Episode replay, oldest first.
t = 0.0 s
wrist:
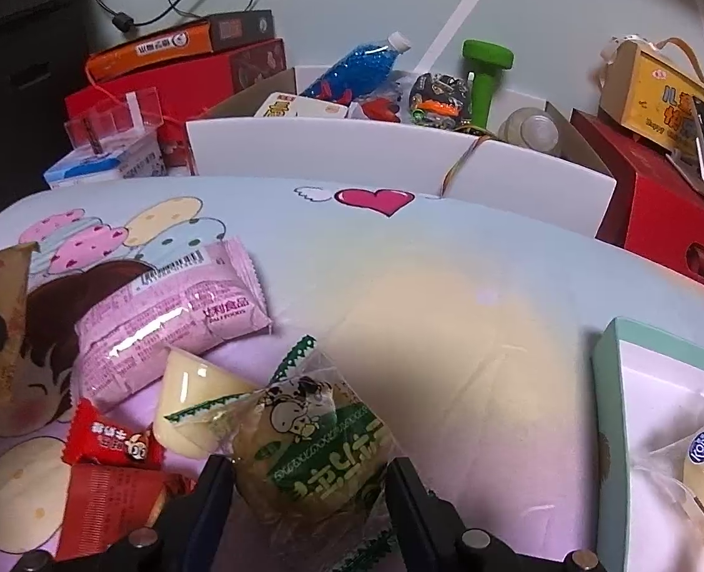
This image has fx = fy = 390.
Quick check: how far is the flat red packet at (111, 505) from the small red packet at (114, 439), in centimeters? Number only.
3.1
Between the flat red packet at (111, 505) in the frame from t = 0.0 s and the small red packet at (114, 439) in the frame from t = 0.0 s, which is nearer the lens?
flat red packet
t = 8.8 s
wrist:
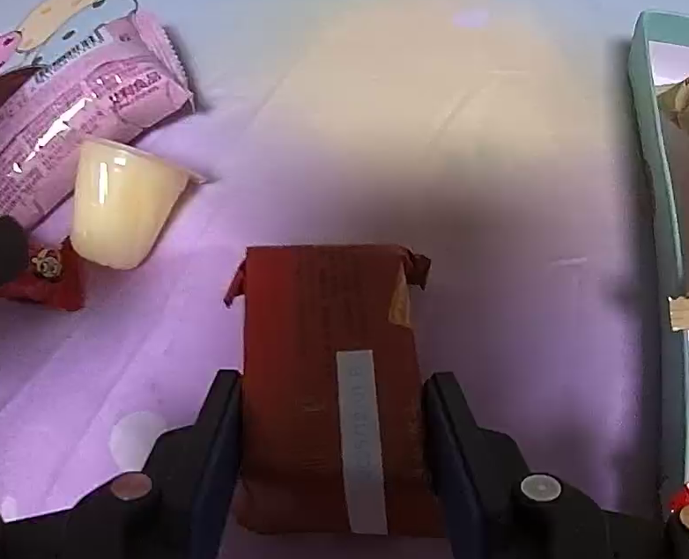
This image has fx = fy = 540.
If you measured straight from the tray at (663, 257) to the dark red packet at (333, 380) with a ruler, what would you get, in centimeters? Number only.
9.7
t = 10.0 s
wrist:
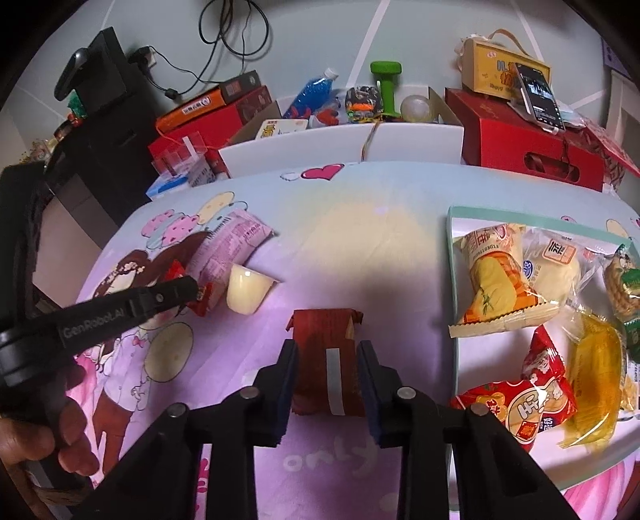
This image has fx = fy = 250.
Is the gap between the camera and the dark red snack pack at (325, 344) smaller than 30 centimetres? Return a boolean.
True
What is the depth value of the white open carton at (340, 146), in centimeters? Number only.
33.1
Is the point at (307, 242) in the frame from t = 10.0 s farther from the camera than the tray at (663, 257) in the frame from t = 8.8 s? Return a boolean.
True
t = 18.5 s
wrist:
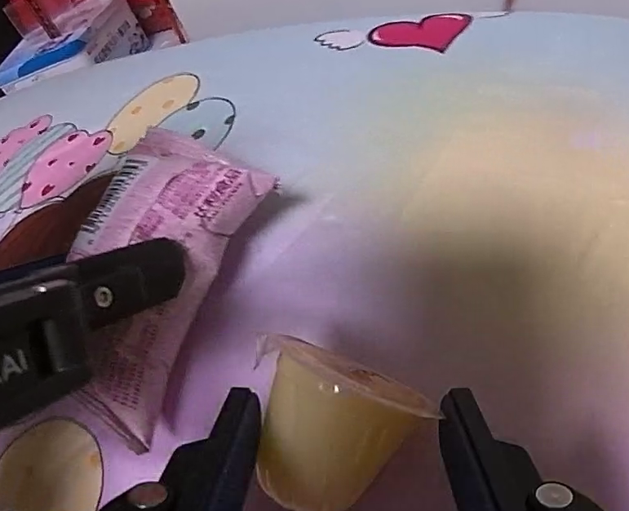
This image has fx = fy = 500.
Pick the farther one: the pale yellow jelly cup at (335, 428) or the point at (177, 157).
point at (177, 157)
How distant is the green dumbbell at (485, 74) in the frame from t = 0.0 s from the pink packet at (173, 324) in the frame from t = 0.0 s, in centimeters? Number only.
53.9
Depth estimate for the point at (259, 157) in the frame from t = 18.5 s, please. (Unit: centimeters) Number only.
22.2
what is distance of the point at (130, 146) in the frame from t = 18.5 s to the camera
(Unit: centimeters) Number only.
26.2
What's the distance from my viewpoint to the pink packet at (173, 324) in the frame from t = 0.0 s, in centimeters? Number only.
14.7
